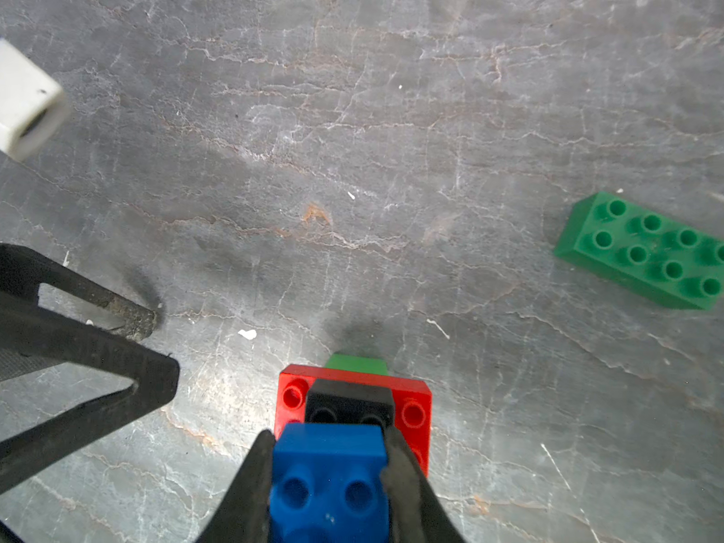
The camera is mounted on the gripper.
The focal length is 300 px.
* **point (29, 399) range from camera (meters):** 0.186
* **point (164, 47) vs point (4, 337) depth delta (meters):** 0.136
* **point (140, 299) depth estimate (meters):** 0.190
* **lens-to-point (443, 31) distance (meters):** 0.199
* **distance from camera to point (37, 49) (meters):** 0.209
* **distance from camera to point (535, 308) (meters):** 0.184
* **d(point (443, 31), point (4, 337)) (meters):** 0.250
